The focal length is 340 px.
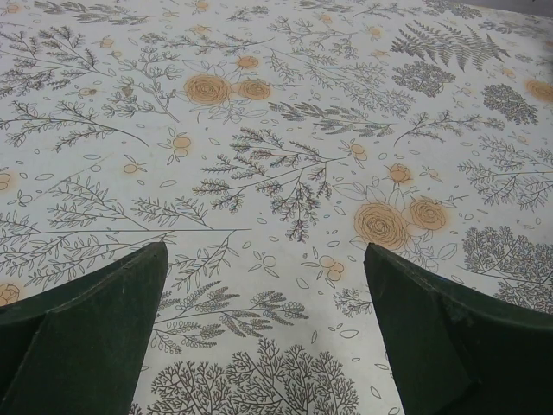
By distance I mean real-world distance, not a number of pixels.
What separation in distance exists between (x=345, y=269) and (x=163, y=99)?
19.5cm

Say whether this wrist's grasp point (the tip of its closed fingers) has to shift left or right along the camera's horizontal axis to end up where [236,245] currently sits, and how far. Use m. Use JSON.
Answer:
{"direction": "left", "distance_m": 0.020}

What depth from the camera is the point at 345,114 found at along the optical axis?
0.974 ft

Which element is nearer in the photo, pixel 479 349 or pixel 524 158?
pixel 479 349

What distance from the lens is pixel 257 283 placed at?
203 millimetres

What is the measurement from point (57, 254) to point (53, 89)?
5.85 inches

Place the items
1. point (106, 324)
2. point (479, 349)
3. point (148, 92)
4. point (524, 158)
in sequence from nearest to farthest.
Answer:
point (479, 349) → point (106, 324) → point (148, 92) → point (524, 158)

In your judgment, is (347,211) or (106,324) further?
(347,211)

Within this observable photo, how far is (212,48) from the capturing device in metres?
0.32

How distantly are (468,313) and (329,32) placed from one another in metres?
0.37

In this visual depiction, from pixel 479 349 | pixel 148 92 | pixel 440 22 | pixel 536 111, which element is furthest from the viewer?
pixel 440 22

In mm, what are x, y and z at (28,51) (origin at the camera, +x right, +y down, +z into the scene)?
(-206, -136, 286)

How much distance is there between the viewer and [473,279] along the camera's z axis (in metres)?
0.23

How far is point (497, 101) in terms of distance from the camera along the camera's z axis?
342mm

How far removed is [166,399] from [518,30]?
0.57 meters

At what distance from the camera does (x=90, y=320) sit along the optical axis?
0.09 m

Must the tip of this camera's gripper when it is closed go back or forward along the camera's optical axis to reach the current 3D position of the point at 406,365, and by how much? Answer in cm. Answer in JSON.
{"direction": "back", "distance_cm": 4.3}

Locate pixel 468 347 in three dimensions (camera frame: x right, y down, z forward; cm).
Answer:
(4.4, 3.0, 7.3)

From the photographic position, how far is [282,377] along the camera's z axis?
0.580 feet

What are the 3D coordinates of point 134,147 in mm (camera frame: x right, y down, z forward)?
(-98, -46, 245)

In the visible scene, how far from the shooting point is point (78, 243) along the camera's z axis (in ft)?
0.66

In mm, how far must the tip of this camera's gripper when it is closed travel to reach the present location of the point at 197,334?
70

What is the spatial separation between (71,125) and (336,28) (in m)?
0.29

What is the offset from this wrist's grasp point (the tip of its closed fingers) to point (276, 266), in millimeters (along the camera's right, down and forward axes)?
(5, 17, 61)

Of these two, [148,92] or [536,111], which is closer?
[148,92]

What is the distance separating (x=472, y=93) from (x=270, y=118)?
0.22m

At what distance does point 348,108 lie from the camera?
0.30m
